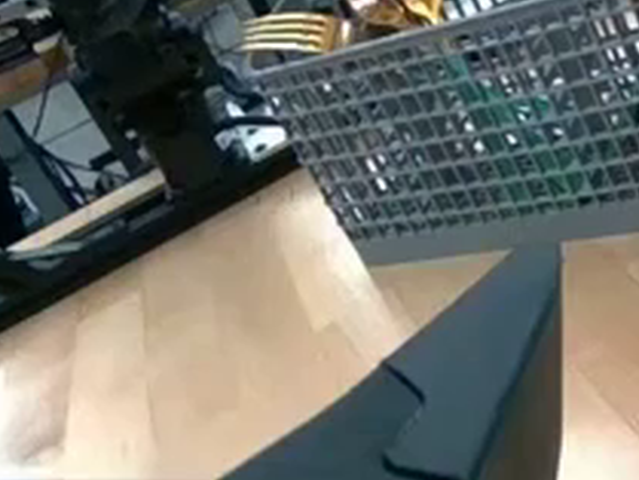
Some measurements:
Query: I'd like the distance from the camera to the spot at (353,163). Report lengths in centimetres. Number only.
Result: 53.5
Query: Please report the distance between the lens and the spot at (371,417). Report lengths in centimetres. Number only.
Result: 7.0
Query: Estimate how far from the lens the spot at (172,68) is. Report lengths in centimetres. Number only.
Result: 73.6
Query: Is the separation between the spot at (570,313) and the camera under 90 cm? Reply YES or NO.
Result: YES.
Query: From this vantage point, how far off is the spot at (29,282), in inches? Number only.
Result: 31.5
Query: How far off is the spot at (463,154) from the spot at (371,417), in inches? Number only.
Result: 17.0
